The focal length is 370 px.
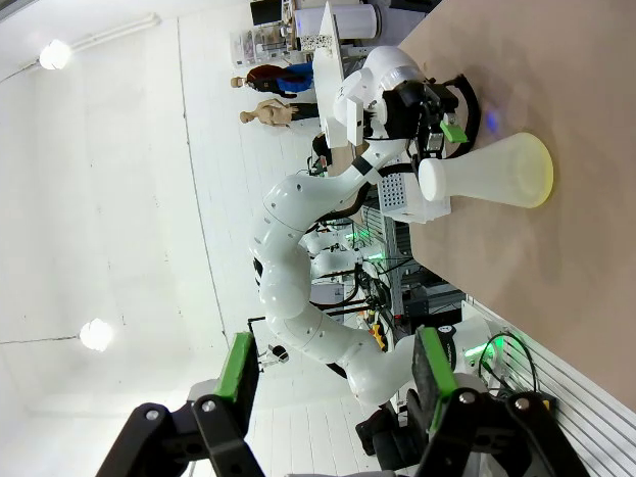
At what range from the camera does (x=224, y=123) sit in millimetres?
4140

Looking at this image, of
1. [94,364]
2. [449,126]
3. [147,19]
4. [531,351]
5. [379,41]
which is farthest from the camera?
[94,364]

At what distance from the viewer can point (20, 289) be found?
3483 mm

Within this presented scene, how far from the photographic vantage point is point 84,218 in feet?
13.177

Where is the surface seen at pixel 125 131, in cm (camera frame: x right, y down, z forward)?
(-235.0, -131.6, 396.7)

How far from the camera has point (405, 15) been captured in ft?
8.241

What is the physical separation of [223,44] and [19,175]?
10.089ft

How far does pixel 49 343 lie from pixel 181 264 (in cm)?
219.6

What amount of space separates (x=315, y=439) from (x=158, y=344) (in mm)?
2450

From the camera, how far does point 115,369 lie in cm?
420.1

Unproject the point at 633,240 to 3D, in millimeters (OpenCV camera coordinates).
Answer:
(330, 0, 286)

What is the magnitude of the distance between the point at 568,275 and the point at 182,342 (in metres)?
4.709

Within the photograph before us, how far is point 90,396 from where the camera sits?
3.578m

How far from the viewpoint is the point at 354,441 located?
3130mm

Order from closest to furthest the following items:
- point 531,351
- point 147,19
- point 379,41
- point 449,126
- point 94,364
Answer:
point 449,126, point 531,351, point 379,41, point 147,19, point 94,364

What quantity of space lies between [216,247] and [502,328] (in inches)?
152.95

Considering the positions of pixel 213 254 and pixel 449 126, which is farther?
pixel 213 254

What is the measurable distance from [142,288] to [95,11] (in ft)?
11.353

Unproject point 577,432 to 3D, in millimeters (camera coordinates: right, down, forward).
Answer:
(506, 376, 522)

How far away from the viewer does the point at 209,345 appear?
4480mm

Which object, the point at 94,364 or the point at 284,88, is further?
the point at 94,364

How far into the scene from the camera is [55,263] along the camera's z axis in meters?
3.999
